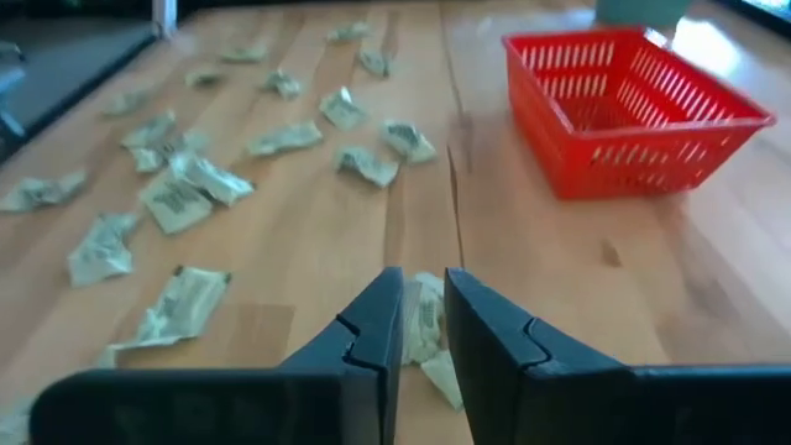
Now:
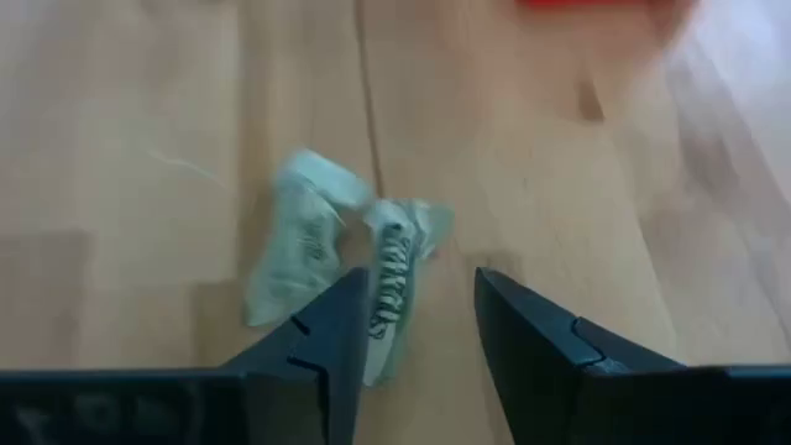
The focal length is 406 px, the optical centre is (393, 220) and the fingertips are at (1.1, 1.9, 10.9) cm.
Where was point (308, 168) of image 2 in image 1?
[424, 278]
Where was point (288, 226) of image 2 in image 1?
[414, 306]
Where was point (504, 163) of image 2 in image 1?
[551, 288]
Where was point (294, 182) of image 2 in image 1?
[417, 282]
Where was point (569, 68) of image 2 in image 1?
[593, 235]
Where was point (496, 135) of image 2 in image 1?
[544, 272]
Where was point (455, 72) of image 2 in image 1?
[517, 235]
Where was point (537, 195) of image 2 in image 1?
[575, 308]
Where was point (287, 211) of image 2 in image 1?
[412, 298]
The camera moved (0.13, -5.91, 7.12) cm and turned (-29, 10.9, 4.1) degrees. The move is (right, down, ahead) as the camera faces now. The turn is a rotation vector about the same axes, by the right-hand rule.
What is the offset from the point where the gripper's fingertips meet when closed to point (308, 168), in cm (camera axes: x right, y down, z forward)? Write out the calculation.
In image 1: (424, 278)
Lens distortion: small
Without the rotation = (424, 278) rotated by (29, -10.9, -4.1) degrees = (341, 65)
Shift in y = 65 - 168 = -103 px
Pixels from centre = 65 - 220 = -155 px
Depth = (focal length * move down - pixels from centre * move ahead) / shift = (406 * (-5.91) - (-155) * 7.12) / (-103) = (-2399.46 - (-1103.6)) / (-103) = -1295.86 / (-103) = 12.6 cm
Right of the camera = (x - centre x) * depth / focal length = (308 - 393) * 12.6 / 406 = -2.6 cm
Down from the camera = (y - centre y) * depth / focal length = (168 - 220) * 12.6 / 406 = -1.6 cm
Offset = (right, down, depth) - fingertips = (-2.6, -1.6, 12.6) - (1.1, 1.9, 10.9) = (-3.7, -3.5, 1.7) cm
Between the fingers? no
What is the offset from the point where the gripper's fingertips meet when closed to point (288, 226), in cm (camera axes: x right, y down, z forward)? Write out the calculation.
In image 1: (414, 306)
Lens distortion: small
Without the rotation = (414, 306) rotated by (29, -10.9, -4.1) degrees = (333, 96)
Shift in y = 96 - 226 = -130 px
Pixels from centre = 96 - 220 = -124 px
Depth = (focal length * move down - pixels from centre * move ahead) / shift = (406 * (-5.91) - (-124) * 7.12) / (-130) = (-2399.46 - (-882.88)) / (-130) = -1516.58 / (-130) = 11.7 cm
Right of the camera = (x - centre x) * depth / focal length = (288 - 393) * 11.7 / 406 = -3.0 cm
Down from the camera = (y - centre y) * depth / focal length = (226 - 220) * 11.7 / 406 = 0.2 cm
Offset = (right, down, depth) - fingertips = (-3.0, 0.2, 11.7) - (1.1, 1.9, 10.9) = (-4.1, -1.7, 0.8) cm
Between the fingers? maybe
